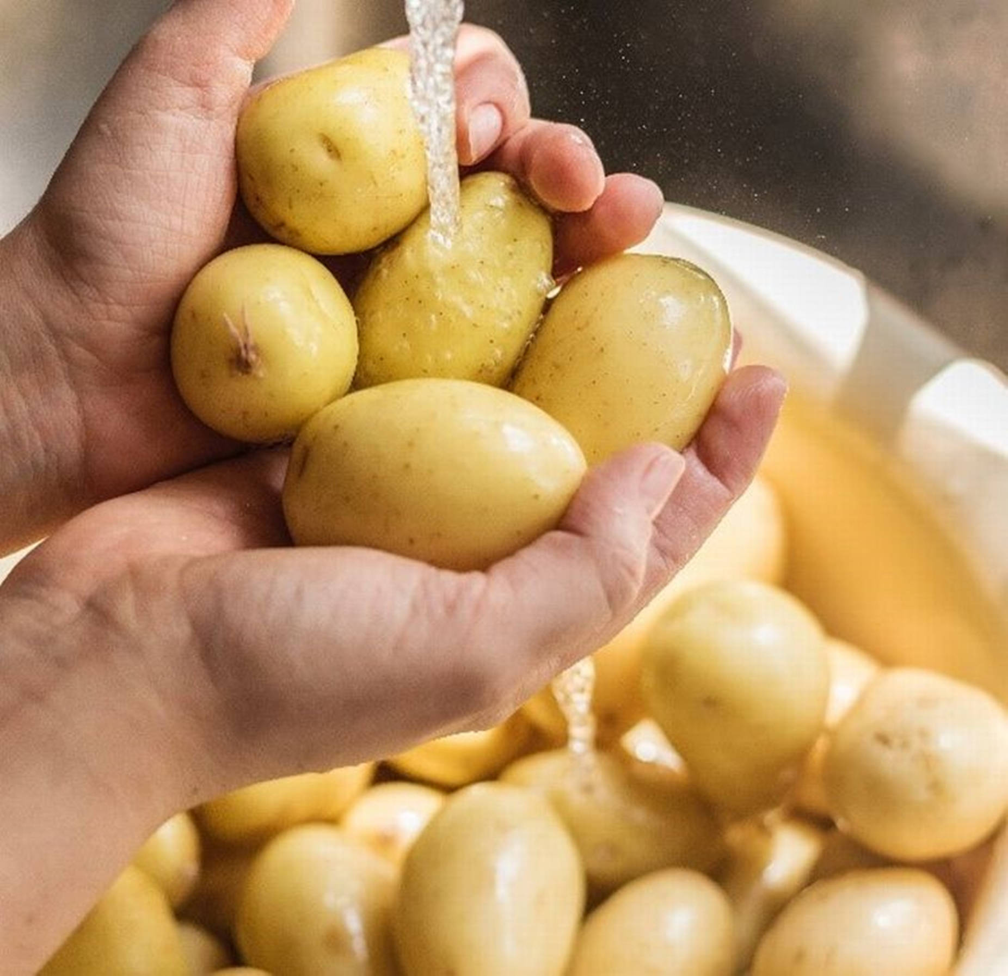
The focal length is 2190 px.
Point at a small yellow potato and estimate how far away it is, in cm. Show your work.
Position in the image: (431, 473)
Edges: (286, 479), (583, 470)
Size in the image = √((583 - 286)² + (479 - 470)²) = 297 px
Actual size ≈ 6.1 cm
Distance from the camera = focal length × actual size / size in the image = 2190 × 6.1 / 297 = 45.0 cm
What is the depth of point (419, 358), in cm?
50.2
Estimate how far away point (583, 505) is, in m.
0.44
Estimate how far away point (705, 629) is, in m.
0.60
